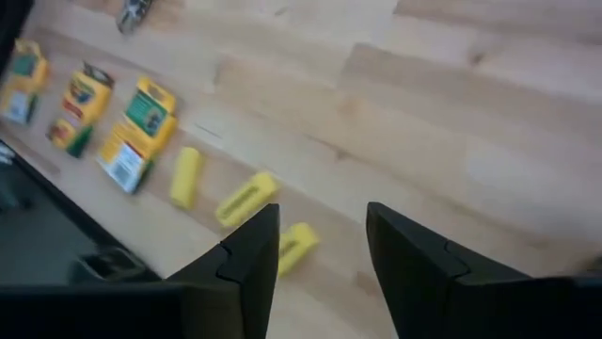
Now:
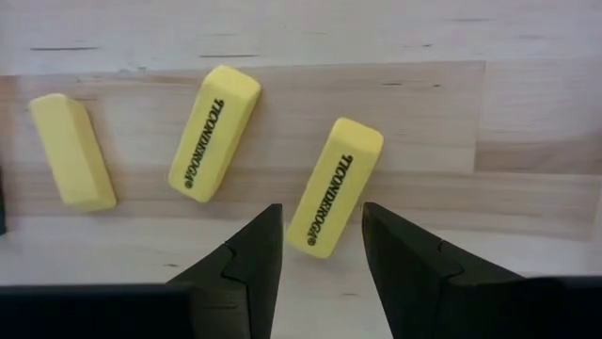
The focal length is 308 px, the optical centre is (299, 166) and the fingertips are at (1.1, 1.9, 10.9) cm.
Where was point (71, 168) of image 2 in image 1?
[182, 182]
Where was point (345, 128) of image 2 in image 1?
[297, 228]
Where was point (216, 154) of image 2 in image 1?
[243, 210]
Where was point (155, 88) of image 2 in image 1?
[233, 167]
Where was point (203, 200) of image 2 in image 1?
[226, 227]
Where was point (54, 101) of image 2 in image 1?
[192, 152]
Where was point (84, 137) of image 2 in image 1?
[194, 173]
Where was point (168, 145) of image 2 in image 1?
[222, 194]
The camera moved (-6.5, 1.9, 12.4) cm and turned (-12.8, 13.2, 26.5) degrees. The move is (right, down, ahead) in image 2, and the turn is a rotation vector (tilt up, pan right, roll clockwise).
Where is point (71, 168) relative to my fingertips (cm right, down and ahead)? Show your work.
Same point in image 1: (182, 182)
Lens distortion: small
Without the rotation = (182, 182) rotated by (12.8, -13.2, -26.5) degrees = (101, 187)
Shift in x = 101 − 71 = 30 px
Pixels from centre = 101 − 299 = -198 px
Depth = (focal length × move right − pixels from centre × move ahead) ÷ shift = (308 × (-6.5) − (-198) × 12.4) ÷ 30 = (-2002 − (-2455.2)) ÷ 30 = 453.2 ÷ 30 = 15.1 cm
Right of the camera ≈ -11.3 cm
Down from the camera ≈ 0.1 cm
From the fingertips = (right, down, depth) − fingertips = (-11.3, 0.1, 15.1) − (1.1, 1.9, 10.9) = (-12.4, -1.8, 4.2) cm
Would the fingertips close on that exact spot? no
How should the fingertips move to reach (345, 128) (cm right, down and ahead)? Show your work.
Same point in image 1: (297, 228)
Lens distortion: small
Without the rotation = (297, 228) rotated by (12.8, -13.2, -26.5) degrees = (240, 172)
Shift in x = 240 − 345 = -105 px
Pixels from centre = 240 − 299 = -59 px
Depth = (focal length × move right − pixels from centre × move ahead) ÷ shift = (308 × (-6.5) − (-59) × 12.4) ÷ (-105) = (-2002 − (-731.6)) ÷ (-105) = -1270.4 ÷ (-105) = 12.1 cm
Right of the camera = (x − centre x) × depth ÷ focal length = (345 − 299) × 12.1 ÷ 308 = 1.8 cm
Down from the camera = (y − centre y) × depth ÷ focal length = (128 − 166) × 12.1 ÷ 308 = -1.5 cm
From the fingertips = (right, down, depth) − fingertips = (1.8, -1.5, 12.1) − (1.1, 1.9, 10.9) = (0.7, -3.4, 1.2) cm
Would the fingertips close on that exact spot? no
